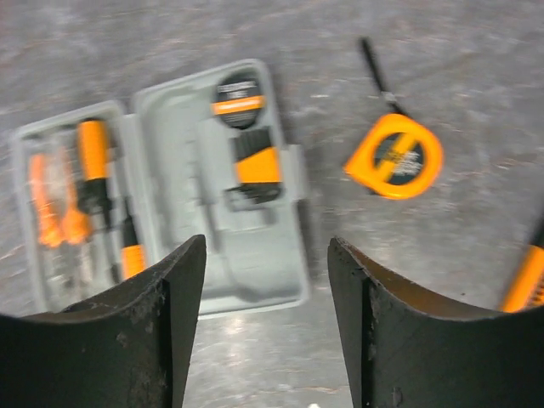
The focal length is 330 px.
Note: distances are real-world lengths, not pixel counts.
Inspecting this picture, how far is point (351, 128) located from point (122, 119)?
0.199m

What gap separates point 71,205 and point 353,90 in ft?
0.877

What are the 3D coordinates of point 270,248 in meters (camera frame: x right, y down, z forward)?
(0.000, 0.037, 0.284)

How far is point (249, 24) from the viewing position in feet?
0.964

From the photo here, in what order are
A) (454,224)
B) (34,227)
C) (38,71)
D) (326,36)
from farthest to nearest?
(38,71) → (34,227) → (326,36) → (454,224)

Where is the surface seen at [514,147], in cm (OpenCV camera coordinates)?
(18.8, -4.4, 25.3)

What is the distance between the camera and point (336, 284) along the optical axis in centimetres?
13.5

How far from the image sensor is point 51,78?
1.088 feet

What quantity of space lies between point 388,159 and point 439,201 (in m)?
0.057

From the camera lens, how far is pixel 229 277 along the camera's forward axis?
289 millimetres

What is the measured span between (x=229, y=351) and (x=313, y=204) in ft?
0.488

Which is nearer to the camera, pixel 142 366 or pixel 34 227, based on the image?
pixel 142 366

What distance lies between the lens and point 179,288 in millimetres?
108

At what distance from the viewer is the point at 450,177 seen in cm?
26.1

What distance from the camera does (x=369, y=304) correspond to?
0.301 feet

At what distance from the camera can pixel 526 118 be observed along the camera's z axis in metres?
0.252

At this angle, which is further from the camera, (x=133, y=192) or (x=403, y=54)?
(x=133, y=192)
